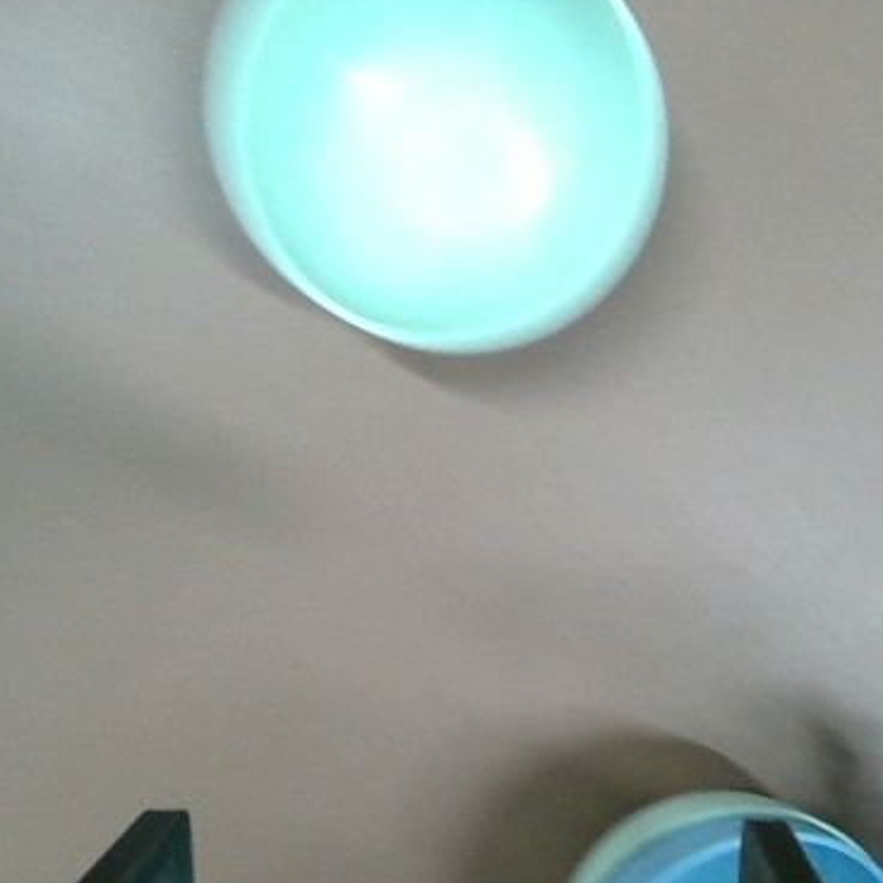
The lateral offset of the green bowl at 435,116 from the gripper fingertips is 2.2 cm to the left.
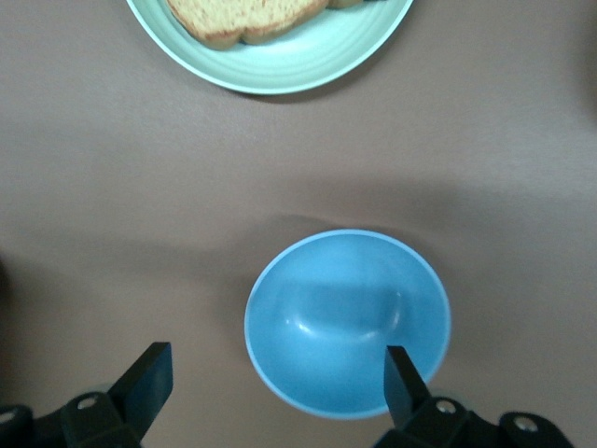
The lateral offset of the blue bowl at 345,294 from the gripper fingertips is 4.5 cm to the right.
